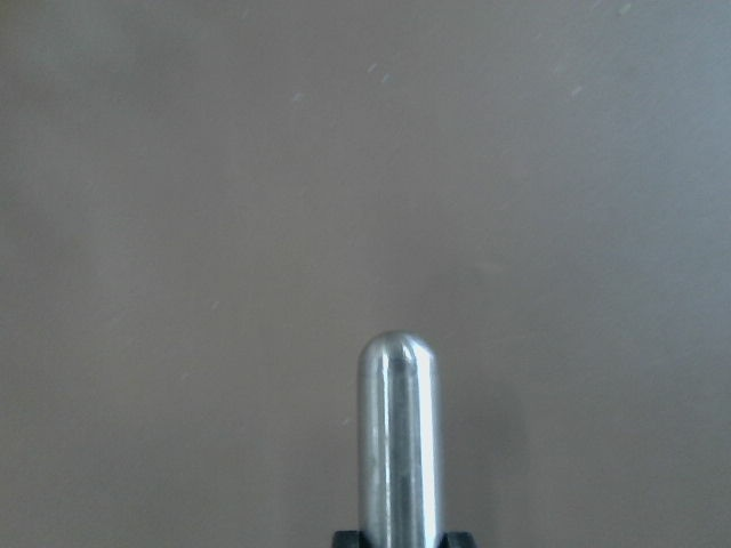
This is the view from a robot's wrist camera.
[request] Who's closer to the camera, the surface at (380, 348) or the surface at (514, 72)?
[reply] The surface at (380, 348).
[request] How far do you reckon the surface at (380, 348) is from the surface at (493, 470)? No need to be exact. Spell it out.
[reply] Seven centimetres.
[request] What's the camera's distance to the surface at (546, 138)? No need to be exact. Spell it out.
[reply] Nineteen centimetres.
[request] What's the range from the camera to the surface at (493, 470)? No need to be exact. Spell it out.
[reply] Eighteen centimetres.
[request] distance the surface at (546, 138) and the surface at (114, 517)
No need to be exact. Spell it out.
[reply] Twenty centimetres.
